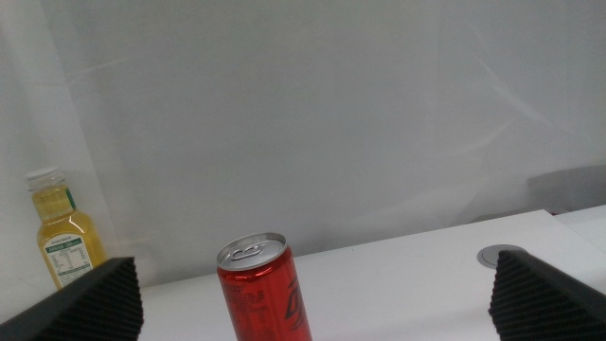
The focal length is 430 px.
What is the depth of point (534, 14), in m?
0.570
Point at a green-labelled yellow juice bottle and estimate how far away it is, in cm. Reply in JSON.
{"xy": [70, 245], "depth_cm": 53.8}
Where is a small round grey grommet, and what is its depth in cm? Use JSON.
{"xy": [489, 252], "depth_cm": 52.9}
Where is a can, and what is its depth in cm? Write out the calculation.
Position in the image: (256, 261)
Endpoints: (225, 300), (298, 283)
Apparent size = sqrt((298 - 225)**2 + (300 - 283)**2) = 75 px
Actual size ~ 5.4 cm
Depth = focal length * actual size / apparent size = 430 * 5.4 / 75 = 31.0 cm
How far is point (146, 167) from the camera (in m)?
0.590
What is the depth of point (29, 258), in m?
0.618
